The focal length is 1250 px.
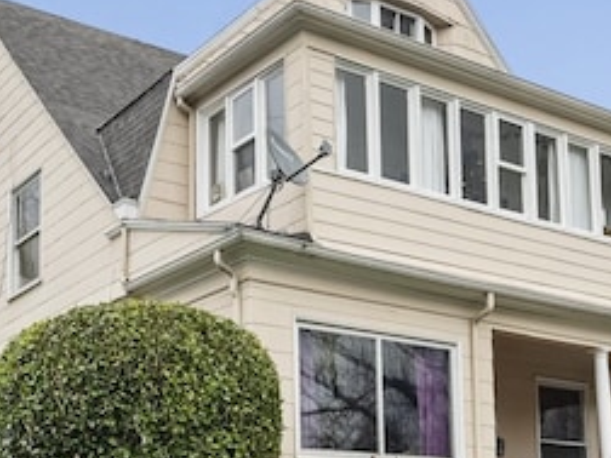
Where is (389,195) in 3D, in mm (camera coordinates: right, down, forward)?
(861, -347, 12833)

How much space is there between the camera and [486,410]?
13.0 meters

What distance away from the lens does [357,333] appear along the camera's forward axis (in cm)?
1218

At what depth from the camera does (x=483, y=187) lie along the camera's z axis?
14.0m

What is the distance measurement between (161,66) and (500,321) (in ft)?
27.6

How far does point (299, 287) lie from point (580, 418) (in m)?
6.52

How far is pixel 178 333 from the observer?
10.3 m

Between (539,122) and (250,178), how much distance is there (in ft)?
12.1

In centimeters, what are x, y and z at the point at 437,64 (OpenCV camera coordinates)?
(143, -177, 1351)

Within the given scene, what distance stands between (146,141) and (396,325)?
13.1ft

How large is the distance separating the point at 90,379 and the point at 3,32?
352 inches

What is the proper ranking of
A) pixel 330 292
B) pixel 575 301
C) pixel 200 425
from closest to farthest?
pixel 200 425 < pixel 330 292 < pixel 575 301

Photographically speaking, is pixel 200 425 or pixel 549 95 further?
pixel 549 95

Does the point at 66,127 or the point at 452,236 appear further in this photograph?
the point at 66,127

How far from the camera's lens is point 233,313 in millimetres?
11484

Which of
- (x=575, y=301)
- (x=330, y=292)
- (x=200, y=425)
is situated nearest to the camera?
(x=200, y=425)

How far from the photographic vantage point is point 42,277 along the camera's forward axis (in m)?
15.6

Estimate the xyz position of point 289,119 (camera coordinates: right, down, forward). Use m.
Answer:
(-0.16, -1.09, 12.58)

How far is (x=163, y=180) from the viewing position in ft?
46.0

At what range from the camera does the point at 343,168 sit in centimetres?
1254

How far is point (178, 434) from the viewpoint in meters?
10.0

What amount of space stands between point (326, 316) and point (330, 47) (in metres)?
2.78
